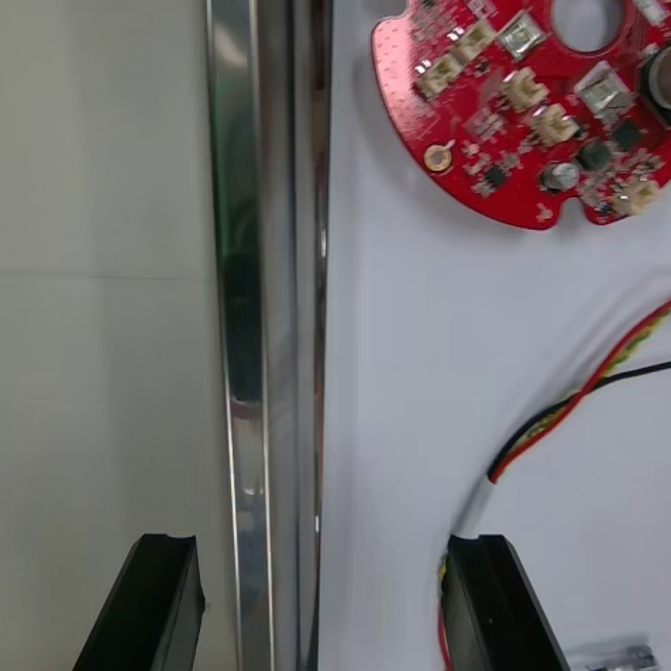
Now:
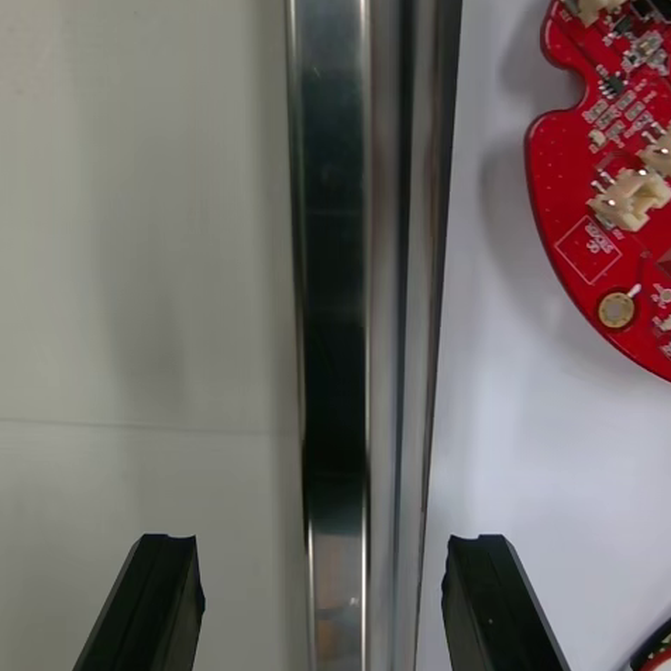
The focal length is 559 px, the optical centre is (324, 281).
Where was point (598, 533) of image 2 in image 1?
[455, 360]
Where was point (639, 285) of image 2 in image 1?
[453, 141]
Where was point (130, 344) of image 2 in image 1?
[100, 208]
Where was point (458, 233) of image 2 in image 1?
[339, 118]
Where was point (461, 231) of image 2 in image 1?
[341, 117]
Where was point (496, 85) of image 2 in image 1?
[361, 9]
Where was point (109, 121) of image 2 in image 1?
[89, 34]
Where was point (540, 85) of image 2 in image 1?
[391, 9]
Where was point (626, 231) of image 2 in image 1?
[441, 102]
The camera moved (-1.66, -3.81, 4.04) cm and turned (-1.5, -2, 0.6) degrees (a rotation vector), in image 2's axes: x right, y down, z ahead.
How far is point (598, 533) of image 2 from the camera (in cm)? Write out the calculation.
In image 1: (455, 360)
Lens distortion: small
With the camera's turn undone = (455, 360) rotated by (1.5, 2, -0.6) degrees = (476, 344)
Shift in y = 344 - 533 = -189 px
Pixels from centre = 344 - 281 = 63 px
Depth = (focal length · move down - pixels from centre · move ahead) / shift = (559 · (-3.81) - 63 · 4.04) / (-189) = (-2129.79 - 254.52) / (-189) = -2384.31 / (-189) = 12.6 cm
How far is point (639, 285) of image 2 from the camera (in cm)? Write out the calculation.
In image 1: (453, 141)
Lens distortion: small
With the camera's turn undone = (453, 141) rotated by (1.5, 2, -0.6) degrees = (473, 123)
Shift in x = 473 - 639 = -166 px
Pixels from centre = 473 - 324 = 149 px
Depth = (focal length · move right - pixels from centre · move ahead) / shift = (559 · (-1.66) - 149 · 4.04) / (-166) = (-927.94 - 601.96) / (-166) = -1529.9 / (-166) = 9.2 cm
